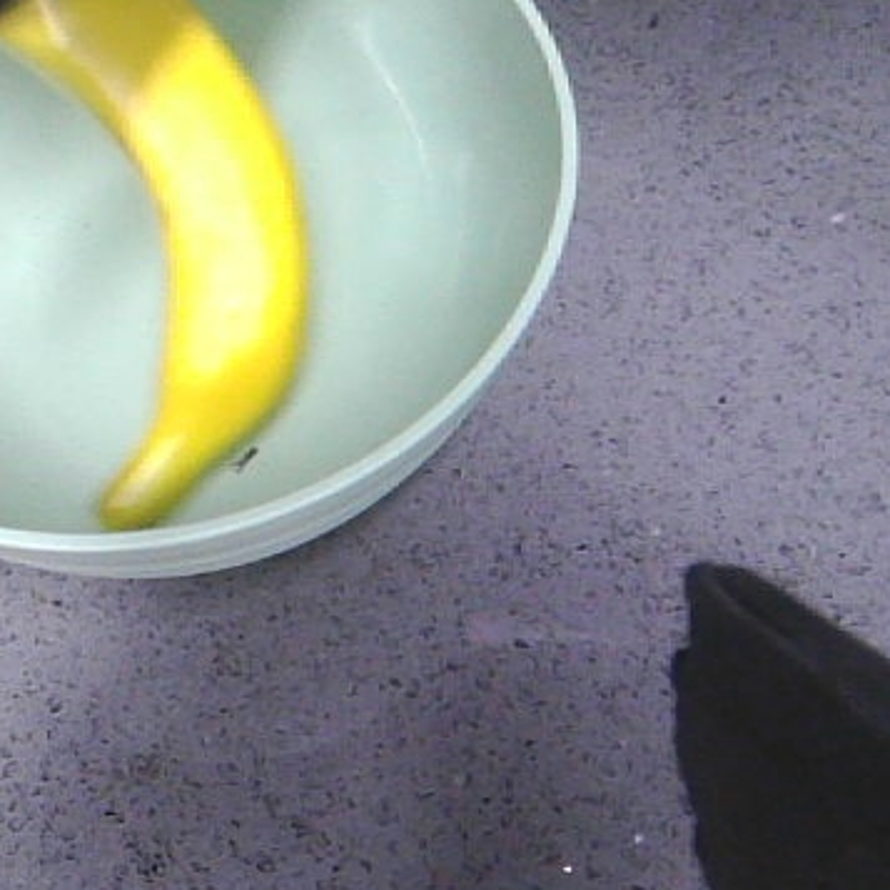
Q1. If someone accidentally deleted half the image and the banana at column 213, row 245 survived, which half went, right or left?
A. left B. right
A1. B

Q2. Which half of a non-mirrored copy of this photo contains the banana at column 213, row 245, right or left?
A. left B. right
A2. A

